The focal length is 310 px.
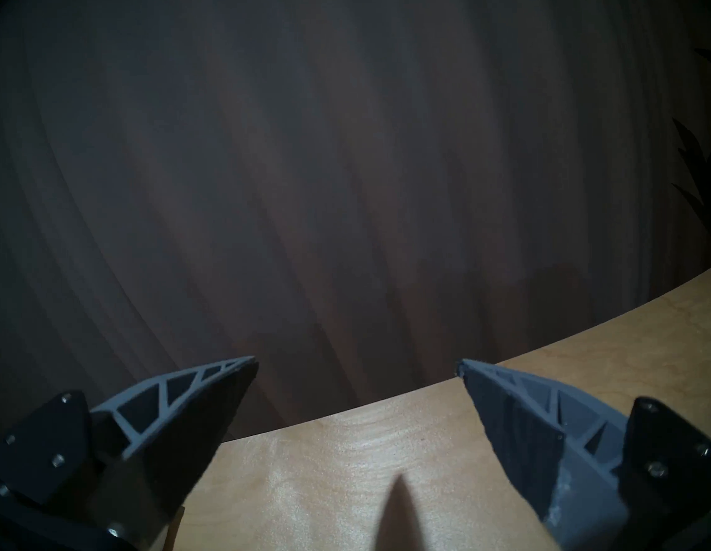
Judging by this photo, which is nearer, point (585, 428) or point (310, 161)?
point (585, 428)

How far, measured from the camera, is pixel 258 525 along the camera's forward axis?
18.8cm

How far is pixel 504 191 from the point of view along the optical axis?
2.213ft

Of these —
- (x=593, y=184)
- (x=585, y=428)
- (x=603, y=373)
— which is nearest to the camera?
(x=585, y=428)

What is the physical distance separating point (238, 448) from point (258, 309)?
1.803 feet

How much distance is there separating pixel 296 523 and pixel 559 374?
0.217m

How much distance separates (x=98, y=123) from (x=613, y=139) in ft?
3.950

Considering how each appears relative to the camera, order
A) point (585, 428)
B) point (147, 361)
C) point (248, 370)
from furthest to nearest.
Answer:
point (147, 361) → point (248, 370) → point (585, 428)

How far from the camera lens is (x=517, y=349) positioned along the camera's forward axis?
0.892 meters

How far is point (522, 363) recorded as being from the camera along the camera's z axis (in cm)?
23.4

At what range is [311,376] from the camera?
896 millimetres

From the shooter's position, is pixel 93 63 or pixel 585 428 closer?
pixel 585 428

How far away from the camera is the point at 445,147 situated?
0.630 metres

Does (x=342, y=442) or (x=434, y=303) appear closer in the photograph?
(x=342, y=442)

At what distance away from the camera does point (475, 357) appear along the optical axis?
35.19 inches

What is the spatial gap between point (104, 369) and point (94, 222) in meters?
0.487

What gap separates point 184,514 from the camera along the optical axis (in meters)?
0.208

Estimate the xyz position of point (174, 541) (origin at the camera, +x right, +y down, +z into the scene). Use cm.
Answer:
(-13.8, 20.3, 18.5)

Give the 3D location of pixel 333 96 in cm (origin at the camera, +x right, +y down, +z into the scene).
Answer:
(-4.4, -35.7, 58.1)

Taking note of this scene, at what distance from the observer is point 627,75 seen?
0.554 metres

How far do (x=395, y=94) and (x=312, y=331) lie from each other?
602 mm

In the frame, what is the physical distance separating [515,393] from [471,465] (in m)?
0.140

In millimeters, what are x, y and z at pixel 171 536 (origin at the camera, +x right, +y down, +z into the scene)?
(-143, 202, 189)
